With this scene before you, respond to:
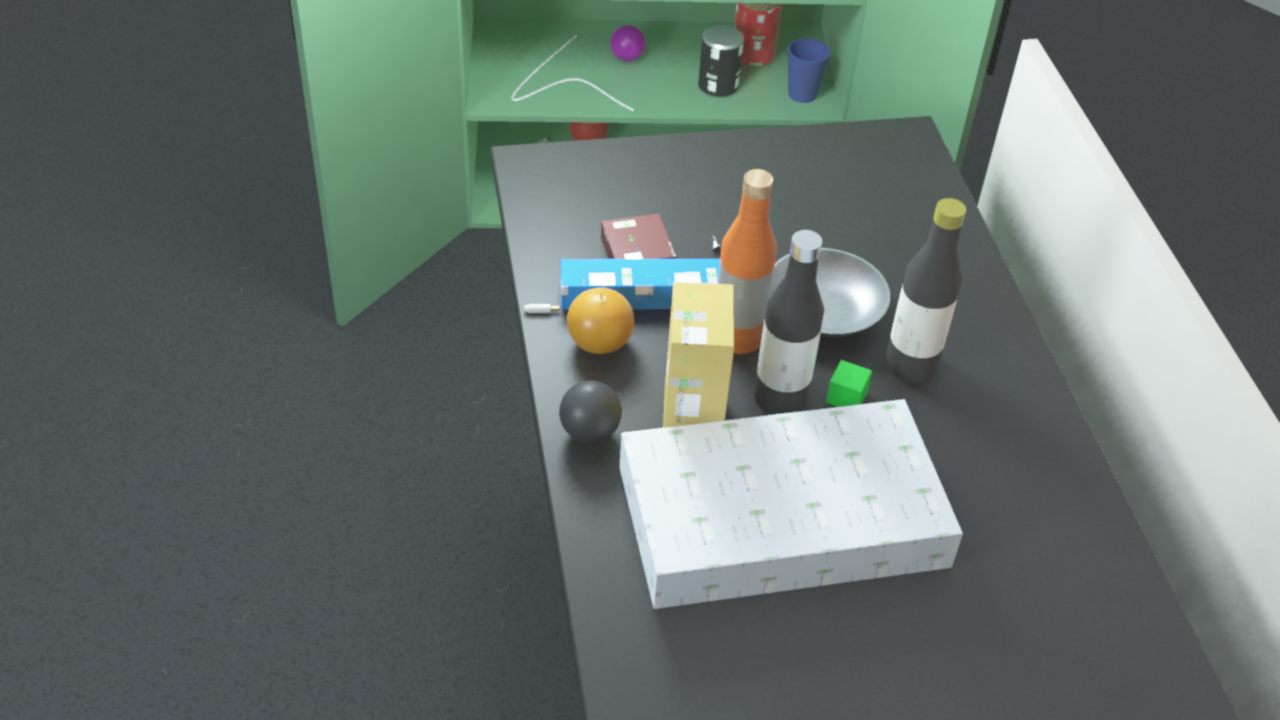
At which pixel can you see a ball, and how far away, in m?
(590, 412), 1.520 m

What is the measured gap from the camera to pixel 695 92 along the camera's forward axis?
104.33 inches

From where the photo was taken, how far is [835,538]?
4.665ft

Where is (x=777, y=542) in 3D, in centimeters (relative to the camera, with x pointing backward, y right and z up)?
(-141.5, 13.3, -17.6)

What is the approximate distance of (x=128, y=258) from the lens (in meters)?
2.656

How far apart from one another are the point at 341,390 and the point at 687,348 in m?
1.147

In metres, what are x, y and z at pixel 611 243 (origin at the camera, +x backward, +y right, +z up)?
(-1.752, -0.034, 0.139)

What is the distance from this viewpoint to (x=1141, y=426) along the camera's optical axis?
1733 mm

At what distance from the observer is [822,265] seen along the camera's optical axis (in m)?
1.756

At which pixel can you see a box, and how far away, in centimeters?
[785,503], 144.9 centimeters

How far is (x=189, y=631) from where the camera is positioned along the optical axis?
2115 mm

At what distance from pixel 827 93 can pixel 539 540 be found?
99.8 centimetres

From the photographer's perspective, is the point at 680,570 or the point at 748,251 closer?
the point at 680,570

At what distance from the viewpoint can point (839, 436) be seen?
4.968 ft

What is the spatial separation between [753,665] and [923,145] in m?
0.858

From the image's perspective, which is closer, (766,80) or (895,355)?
(895,355)

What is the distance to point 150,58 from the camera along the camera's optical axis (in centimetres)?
308.7

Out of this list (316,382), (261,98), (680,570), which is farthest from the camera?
(261,98)

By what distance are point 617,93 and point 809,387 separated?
1.178 meters
